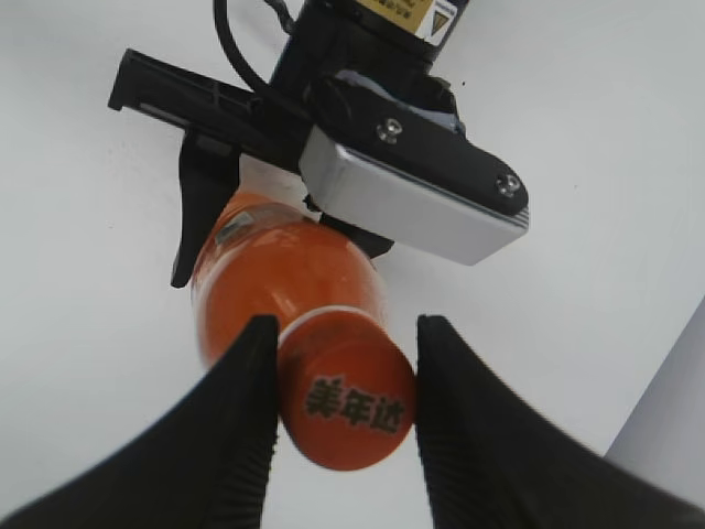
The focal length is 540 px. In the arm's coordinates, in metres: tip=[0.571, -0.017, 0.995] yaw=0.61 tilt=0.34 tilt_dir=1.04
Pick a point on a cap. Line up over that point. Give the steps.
Cap: at (347, 407)
Spot straight below the gripper: (350, 358)
Gap right in the picture ≈ -0.003 m
Gap up in the picture ≈ -0.008 m
Picture right, in the arm's axes = (cos(yaw), sin(yaw)) = (cos(0.61), sin(0.61)) = (0.820, 0.573)
Picture up, in the arm's axes = (-sin(yaw), cos(yaw)) = (-0.573, 0.820)
Move = gap right · picture right + gap up · picture up = -0.003 · (0.820, 0.573) + (-0.008) · (-0.573, 0.820) = (0.002, -0.008) m
Goal = tip + move = (0.571, -0.017) + (0.002, -0.008) = (0.573, -0.025) m
Length of the move = √(0.002² + (-0.008)²) = 0.008 m
Lined up before the move (within 0.02 m)? 0.008 < 0.02, so yes
